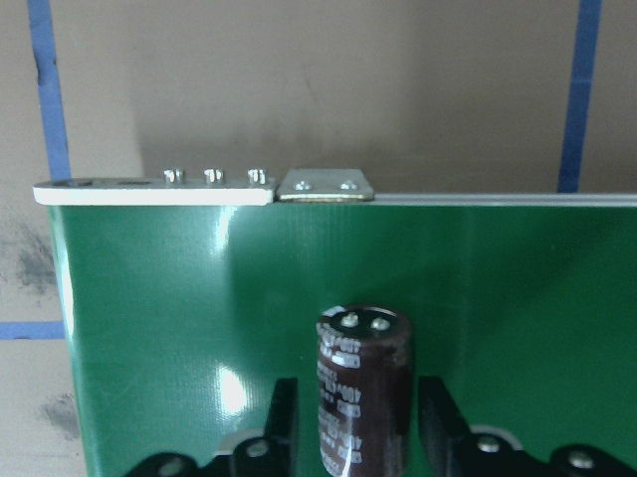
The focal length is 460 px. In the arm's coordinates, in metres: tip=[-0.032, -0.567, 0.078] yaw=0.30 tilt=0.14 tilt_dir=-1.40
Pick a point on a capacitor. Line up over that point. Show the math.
Capacitor: pixel (365, 354)
Going straight down, the gripper lands at: (356, 405)
Error right in the image ≈ 0.001 m
Error up in the image ≈ 0.029 m
Image right, in the arm's axes = (cos(yaw), sin(yaw)) = (cos(0.30), sin(0.30)) = (0.955, 0.296)
Image up, in the arm's axes = (-sin(yaw), cos(yaw)) = (-0.296, 0.955)
Move = error right · image right + error up · image up = 0.001 · (0.955, 0.296) + 0.029 · (-0.296, 0.955) = (-0.008, 0.028) m
Goal = tip + move = (-0.032, -0.567) + (-0.008, 0.028) = (-0.040, -0.539) m
Length of the move = √((-0.008)² + 0.028²) = 0.029 m
Lined up already (within 0.02 m)? 0.029 ≥ 0.02, so no
